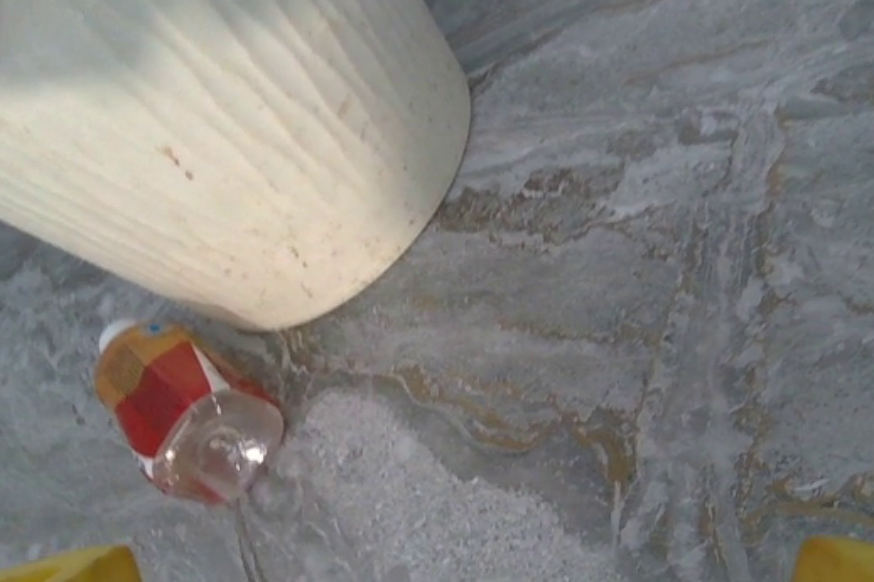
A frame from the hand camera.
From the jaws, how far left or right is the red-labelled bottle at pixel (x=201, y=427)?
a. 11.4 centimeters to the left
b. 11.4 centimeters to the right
a.
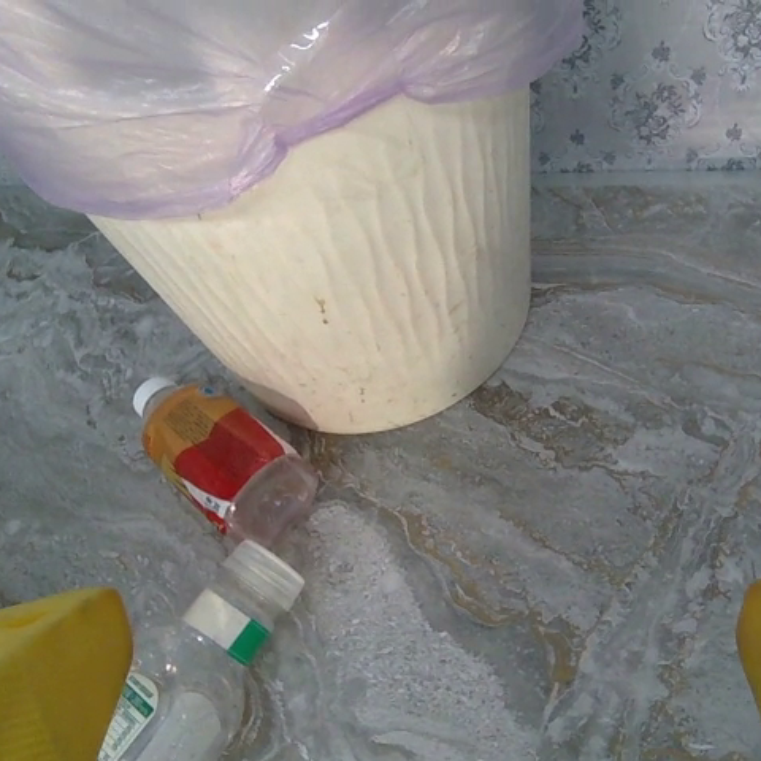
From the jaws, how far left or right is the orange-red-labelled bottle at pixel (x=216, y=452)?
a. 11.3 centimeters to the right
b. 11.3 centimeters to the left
b.
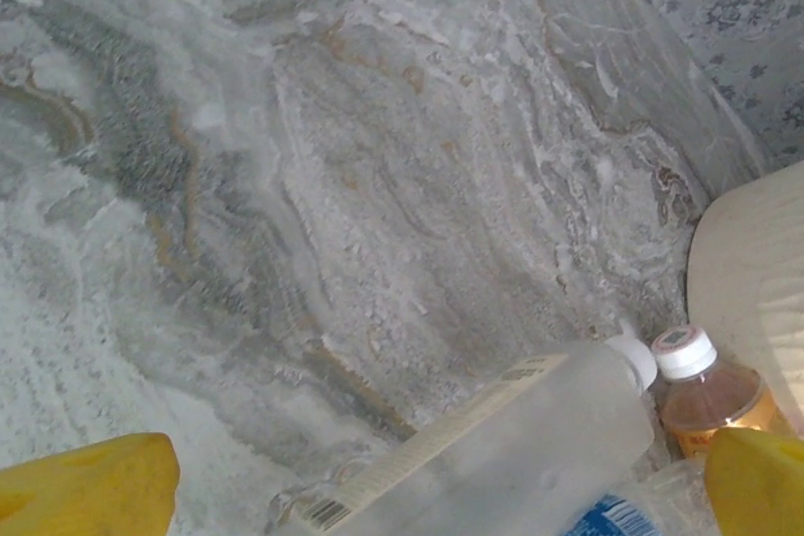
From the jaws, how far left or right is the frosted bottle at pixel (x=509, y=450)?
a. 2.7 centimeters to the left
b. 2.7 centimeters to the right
b.
